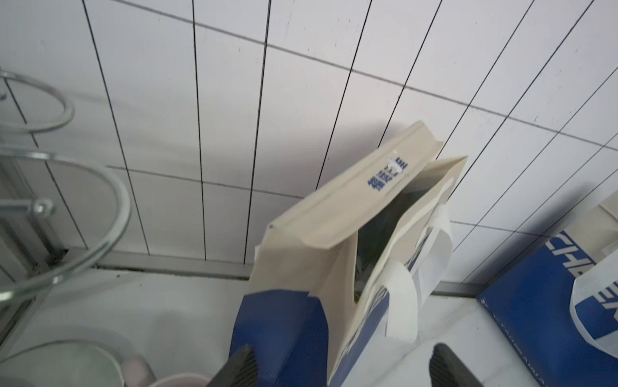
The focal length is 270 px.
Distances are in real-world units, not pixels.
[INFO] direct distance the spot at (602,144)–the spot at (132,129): 0.54 meters.
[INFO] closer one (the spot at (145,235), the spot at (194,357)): The spot at (194,357).
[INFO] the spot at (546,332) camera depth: 0.36 meters.
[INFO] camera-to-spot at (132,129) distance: 0.29 meters.
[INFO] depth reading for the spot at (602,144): 0.31 meters.
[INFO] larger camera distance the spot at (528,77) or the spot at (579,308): The spot at (579,308).
